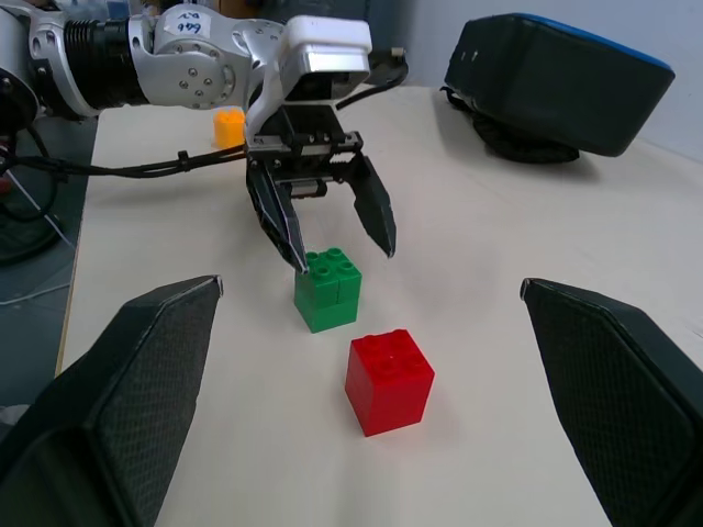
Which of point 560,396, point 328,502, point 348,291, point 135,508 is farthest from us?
point 348,291

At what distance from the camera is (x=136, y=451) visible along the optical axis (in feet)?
0.20

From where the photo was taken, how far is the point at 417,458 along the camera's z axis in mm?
200

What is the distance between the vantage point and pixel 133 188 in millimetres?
384

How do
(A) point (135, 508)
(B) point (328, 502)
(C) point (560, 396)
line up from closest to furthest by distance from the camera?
(A) point (135, 508)
(C) point (560, 396)
(B) point (328, 502)

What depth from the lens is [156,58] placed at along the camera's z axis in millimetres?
275

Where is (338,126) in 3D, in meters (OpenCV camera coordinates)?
(-0.005, -0.084, 0.274)

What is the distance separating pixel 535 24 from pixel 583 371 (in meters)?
0.51

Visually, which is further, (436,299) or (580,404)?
(436,299)

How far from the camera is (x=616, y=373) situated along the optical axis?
0.223 ft

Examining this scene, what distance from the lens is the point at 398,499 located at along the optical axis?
18.3 centimetres

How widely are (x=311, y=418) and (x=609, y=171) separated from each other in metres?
0.55

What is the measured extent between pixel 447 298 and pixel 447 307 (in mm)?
10

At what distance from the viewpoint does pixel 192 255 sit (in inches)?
12.35

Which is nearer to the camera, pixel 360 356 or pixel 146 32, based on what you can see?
pixel 360 356

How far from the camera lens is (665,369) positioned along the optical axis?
0.06 metres

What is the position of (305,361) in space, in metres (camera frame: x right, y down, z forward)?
(-0.023, 0.057, 0.243)

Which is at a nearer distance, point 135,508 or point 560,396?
point 135,508

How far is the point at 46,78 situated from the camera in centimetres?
27.1

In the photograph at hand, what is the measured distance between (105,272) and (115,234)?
49 millimetres

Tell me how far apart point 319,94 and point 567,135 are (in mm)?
377

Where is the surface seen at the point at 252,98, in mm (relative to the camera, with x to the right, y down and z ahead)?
(-65, -111, 296)
